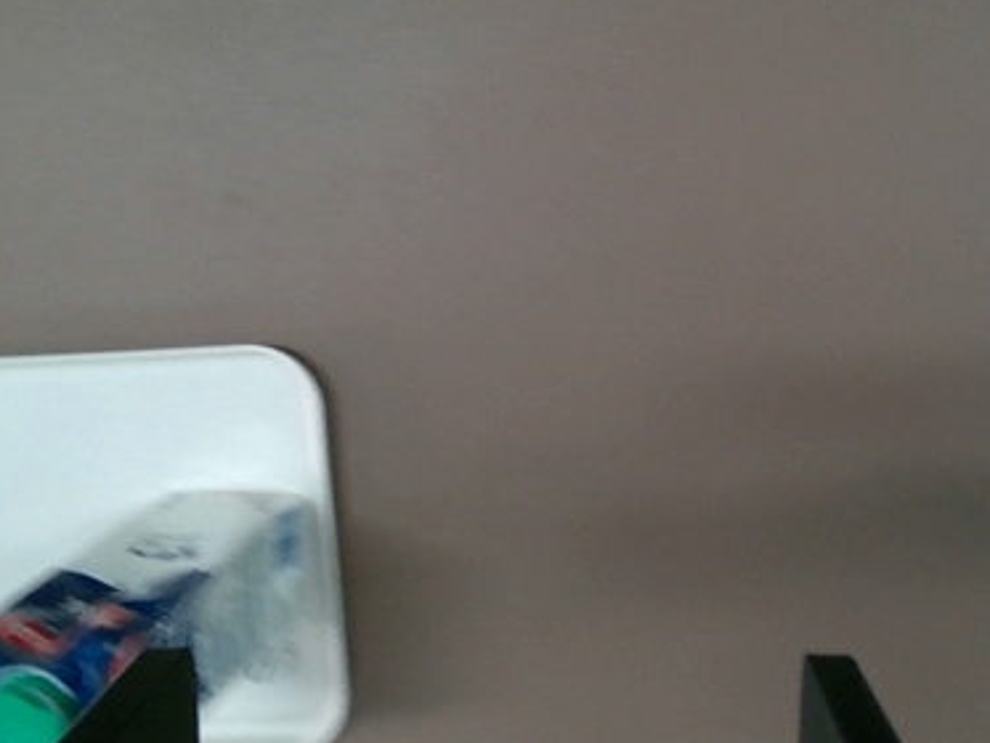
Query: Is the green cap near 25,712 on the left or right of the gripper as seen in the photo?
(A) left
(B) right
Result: A
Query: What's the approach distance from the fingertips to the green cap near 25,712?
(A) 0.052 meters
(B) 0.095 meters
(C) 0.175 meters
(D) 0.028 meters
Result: C
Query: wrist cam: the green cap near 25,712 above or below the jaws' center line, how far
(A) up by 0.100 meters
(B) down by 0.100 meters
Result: B
